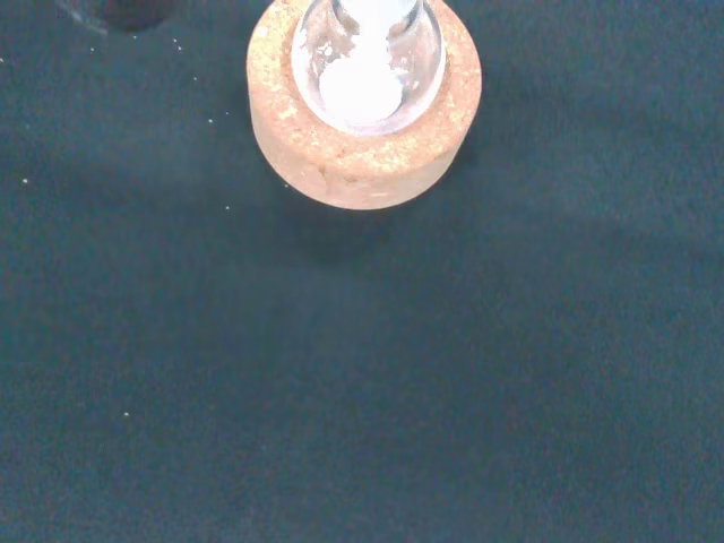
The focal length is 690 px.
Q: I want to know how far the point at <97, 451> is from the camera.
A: Roughly 8.3 inches.
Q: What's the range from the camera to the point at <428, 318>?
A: Roughly 9.3 inches.
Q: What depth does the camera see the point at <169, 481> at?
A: Roughly 8.3 inches.
